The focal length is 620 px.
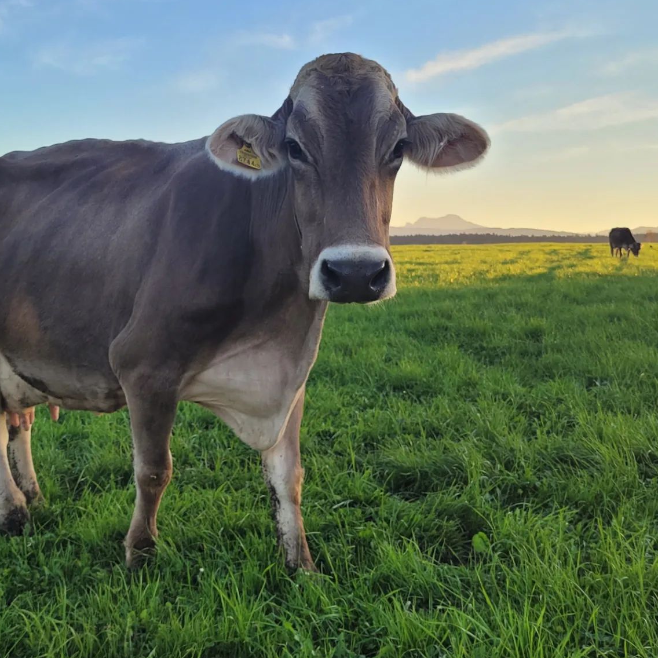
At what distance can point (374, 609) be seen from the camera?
2855 millimetres

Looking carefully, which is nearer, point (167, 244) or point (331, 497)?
point (167, 244)

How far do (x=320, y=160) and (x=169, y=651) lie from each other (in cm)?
224

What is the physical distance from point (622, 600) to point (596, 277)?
16161mm

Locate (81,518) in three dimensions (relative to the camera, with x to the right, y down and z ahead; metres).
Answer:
(-1.54, 1.17, 3.83)

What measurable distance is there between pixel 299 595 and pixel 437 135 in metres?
2.38

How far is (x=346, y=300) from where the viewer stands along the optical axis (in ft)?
8.25

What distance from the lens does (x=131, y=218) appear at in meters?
3.56

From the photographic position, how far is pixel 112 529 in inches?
145

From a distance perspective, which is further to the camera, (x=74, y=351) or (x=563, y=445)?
(x=563, y=445)

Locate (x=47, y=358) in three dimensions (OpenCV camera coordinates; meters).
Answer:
(-1.72, 0.18, 3.76)

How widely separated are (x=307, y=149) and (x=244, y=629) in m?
2.17

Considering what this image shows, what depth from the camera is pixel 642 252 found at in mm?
35891

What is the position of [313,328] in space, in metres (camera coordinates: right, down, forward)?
(-0.09, -0.01, 3.38)

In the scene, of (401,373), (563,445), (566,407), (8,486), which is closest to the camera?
(8,486)

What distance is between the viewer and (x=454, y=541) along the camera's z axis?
3.61 metres

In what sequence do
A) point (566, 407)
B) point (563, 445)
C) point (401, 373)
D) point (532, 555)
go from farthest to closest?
point (401, 373)
point (566, 407)
point (563, 445)
point (532, 555)

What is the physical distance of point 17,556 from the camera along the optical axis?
3393 millimetres

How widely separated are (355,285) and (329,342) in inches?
240

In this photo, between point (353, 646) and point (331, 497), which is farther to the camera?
point (331, 497)

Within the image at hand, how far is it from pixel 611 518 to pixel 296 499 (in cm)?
189

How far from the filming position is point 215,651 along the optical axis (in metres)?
2.70

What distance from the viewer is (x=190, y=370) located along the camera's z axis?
323cm
